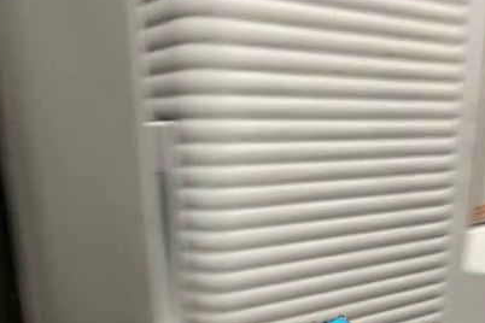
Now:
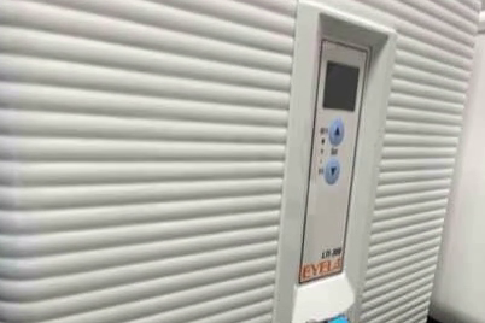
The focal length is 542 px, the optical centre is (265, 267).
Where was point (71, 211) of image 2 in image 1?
[253, 122]
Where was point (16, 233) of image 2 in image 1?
[204, 142]
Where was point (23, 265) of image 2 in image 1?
[210, 174]
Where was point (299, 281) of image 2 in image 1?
[476, 221]
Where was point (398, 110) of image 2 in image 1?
out of view
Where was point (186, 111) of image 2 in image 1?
[361, 22]
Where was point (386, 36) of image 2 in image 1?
out of view
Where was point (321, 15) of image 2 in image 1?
out of view
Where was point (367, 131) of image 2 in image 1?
out of view
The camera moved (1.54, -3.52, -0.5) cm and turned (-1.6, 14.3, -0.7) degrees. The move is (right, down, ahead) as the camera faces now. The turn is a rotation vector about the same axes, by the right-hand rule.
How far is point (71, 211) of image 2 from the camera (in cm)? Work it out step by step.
In image 1: (253, 122)
Lens distortion: small
Without the rotation = (253, 122) rotated by (1.6, -14.3, 0.7) degrees = (115, 99)
Shift in y = 99 - 211 = -112 px
Pixels from centre = 99 - 267 = -168 px
Depth = (focal length * move down - pixels from centre * move ahead) / shift = (542 * (-3.52) - (-168) * (-0.5)) / (-112) = (-1907.84 - 84) / (-112) = -1991.84 / (-112) = 17.8 cm
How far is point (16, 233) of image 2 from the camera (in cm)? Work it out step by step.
In image 1: (204, 142)
Lens distortion: small
Without the rotation = (204, 142) rotated by (1.6, -14.3, 0.7) degrees = (61, 116)
Shift in y = 116 - 233 = -117 px
Pixels from centre = 116 - 267 = -151 px
Depth = (focal length * move down - pixels from centre * move ahead) / shift = (542 * (-3.52) - (-151) * (-0.5)) / (-117) = (-1907.84 - 75.5) / (-117) = -1983.34 / (-117) = 17.0 cm
